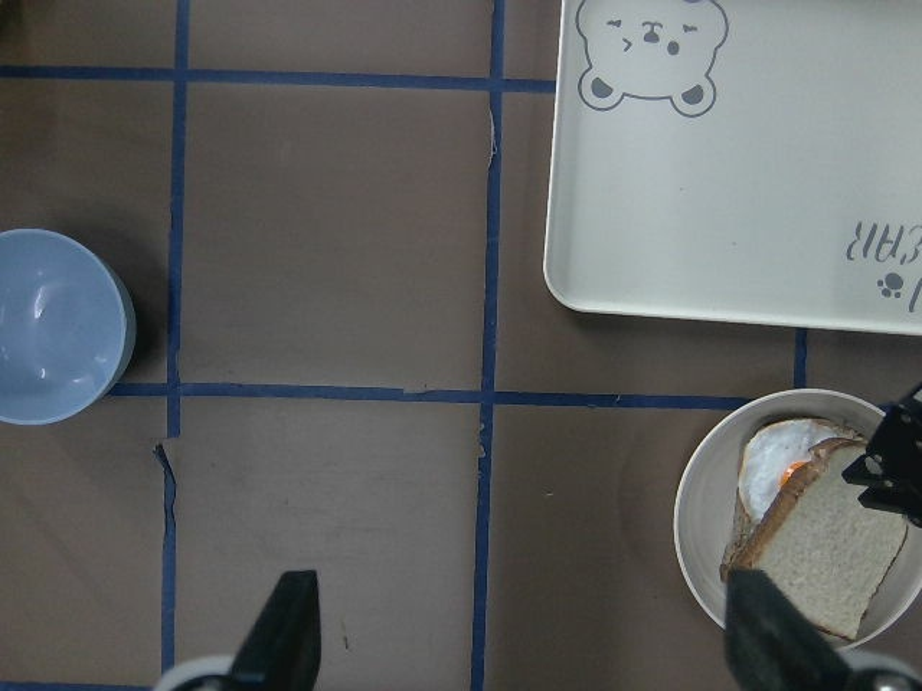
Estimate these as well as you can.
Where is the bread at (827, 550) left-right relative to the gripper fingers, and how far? Right by 24.7 cm
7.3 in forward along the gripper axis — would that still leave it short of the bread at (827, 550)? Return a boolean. True
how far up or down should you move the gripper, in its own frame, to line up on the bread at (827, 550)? Down by 12.1 cm
